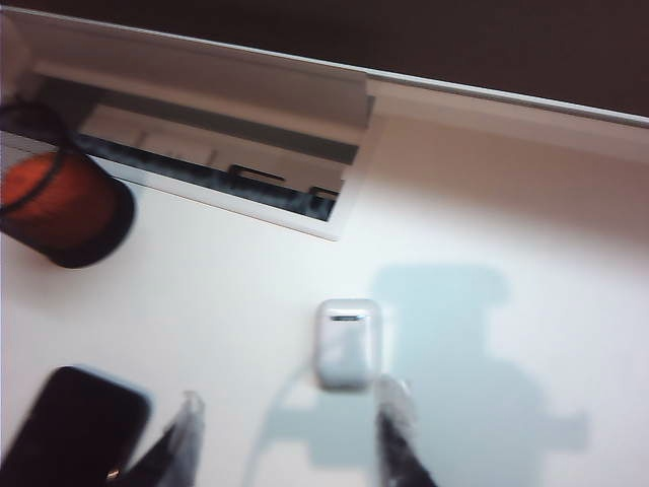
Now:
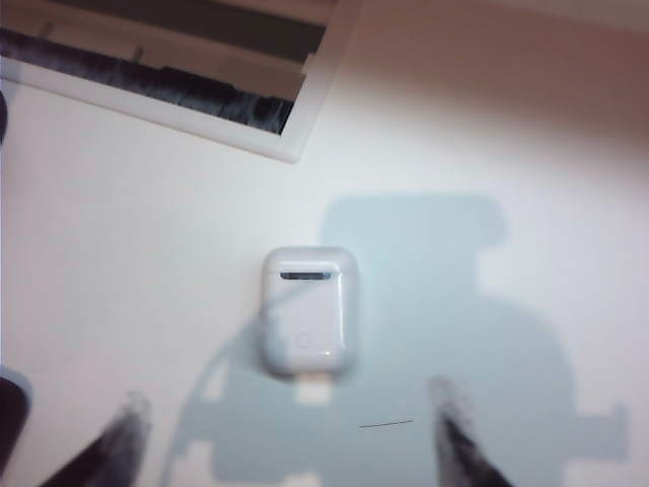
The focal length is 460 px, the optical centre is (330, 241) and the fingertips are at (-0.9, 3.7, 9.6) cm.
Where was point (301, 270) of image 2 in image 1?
[343, 314]
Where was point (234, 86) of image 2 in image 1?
[295, 188]
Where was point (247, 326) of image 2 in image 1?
[305, 355]
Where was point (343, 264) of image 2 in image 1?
[371, 310]
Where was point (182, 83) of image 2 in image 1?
[259, 187]
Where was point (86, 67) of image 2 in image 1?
[191, 175]
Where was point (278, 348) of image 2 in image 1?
[327, 370]
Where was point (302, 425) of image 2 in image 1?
[345, 426]
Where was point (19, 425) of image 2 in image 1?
[142, 424]
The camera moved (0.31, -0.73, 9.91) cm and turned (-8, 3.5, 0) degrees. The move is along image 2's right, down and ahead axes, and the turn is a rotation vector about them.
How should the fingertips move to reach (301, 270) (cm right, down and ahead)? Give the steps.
Match in image 1: (343, 314)
Lens distortion: small
With the camera's turn undone = (343, 314) rotated by (8, -3.5, 0) degrees = (315, 249)
Shift in y = 249 - 270 = -21 px
Pixels from centre = 249 - 241 = 8 px
Depth = (focal length * move down - pixels from centre * move ahead) / shift = (460 * (-0.73) - 8 * 9.91) / (-21) = (-335.8 - 79.28) / (-21) = -415.08 / (-21) = 19.8 cm
Right of the camera = (x - centre x) * depth / focal length = (301 - 330) * 19.8 / 460 = -1.2 cm
Down from the camera = (y - centre y) * depth / focal length = (270 - 241) * 19.8 / 460 = 1.2 cm
From the fingertips = (right, down, depth) - fingertips = (-1.2, 1.2, 19.8) - (-0.9, 3.7, 9.6) = (-0.3, -2.5, 10.2) cm
Between the fingers? no
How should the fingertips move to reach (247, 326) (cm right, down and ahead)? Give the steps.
Match in image 1: (305, 355)
Lens distortion: small
With the camera's turn undone = (305, 355) rotated by (8, -3.5, 0) degrees = (278, 289)
Shift in y = 289 - 326 = -37 px
Pixels from centre = 289 - 241 = 48 px
Depth = (focal length * move down - pixels from centre * move ahead) / shift = (460 * (-0.73) - 48 * 9.91) / (-37) = (-335.8 - 475.68) / (-37) = -811.48 / (-37) = 21.9 cm
Right of the camera = (x - centre x) * depth / focal length = (247 - 330) * 21.9 / 460 = -4.0 cm
Down from the camera = (y - centre y) * depth / focal length = (326 - 241) * 21.9 / 460 = 4.0 cm
From the fingertips = (right, down, depth) - fingertips = (-4.0, 4.0, 21.9) - (-0.9, 3.7, 9.6) = (-3.1, 0.3, 12.3) cm
Between the fingers? no
